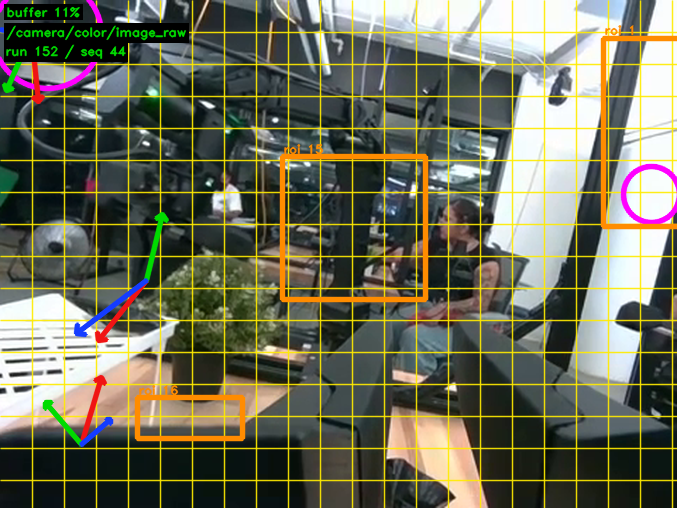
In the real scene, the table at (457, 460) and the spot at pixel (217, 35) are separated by 4.30 metres, point to point.
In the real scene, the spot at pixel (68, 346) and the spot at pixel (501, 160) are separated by 4.14 metres, point to point.
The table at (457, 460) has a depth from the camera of 0.61 metres.
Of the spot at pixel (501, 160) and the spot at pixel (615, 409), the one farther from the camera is the spot at pixel (501, 160).
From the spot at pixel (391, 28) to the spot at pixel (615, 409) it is 4.42 metres.
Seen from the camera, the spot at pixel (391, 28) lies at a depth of 3.98 metres.
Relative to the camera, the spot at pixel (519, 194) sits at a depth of 3.93 metres.
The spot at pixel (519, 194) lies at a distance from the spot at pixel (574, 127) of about 0.72 metres.
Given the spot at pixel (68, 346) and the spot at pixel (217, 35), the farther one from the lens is the spot at pixel (217, 35).
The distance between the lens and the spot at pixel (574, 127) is 3.76 metres.
